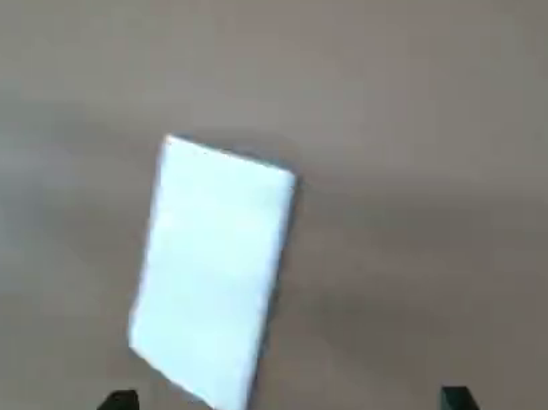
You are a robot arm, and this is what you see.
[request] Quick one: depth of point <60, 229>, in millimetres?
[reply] 561
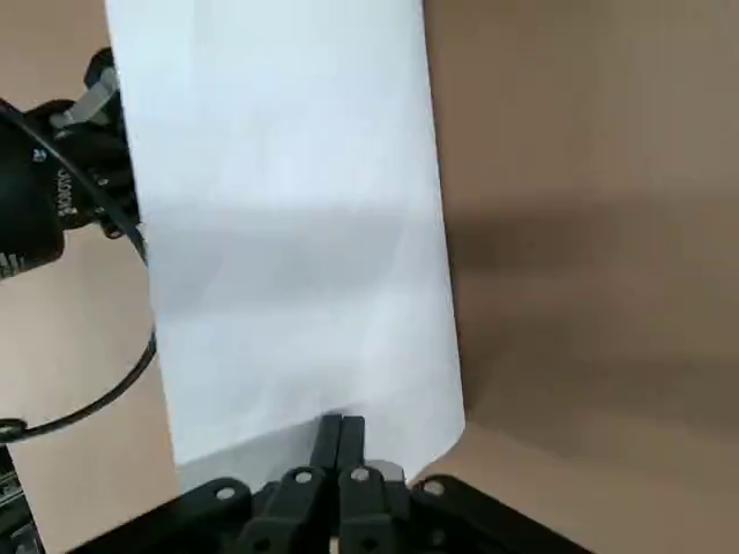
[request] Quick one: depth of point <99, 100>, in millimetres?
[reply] 226
